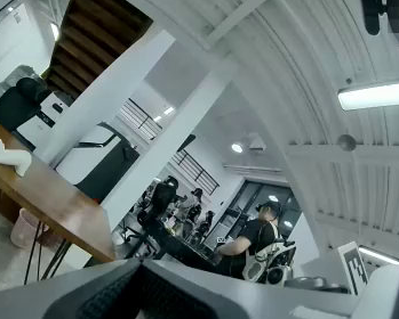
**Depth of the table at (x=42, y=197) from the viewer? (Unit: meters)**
0.406

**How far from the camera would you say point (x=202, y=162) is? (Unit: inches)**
295.5

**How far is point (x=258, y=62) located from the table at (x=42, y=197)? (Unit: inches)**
94.9

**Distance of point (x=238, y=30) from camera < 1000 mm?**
no

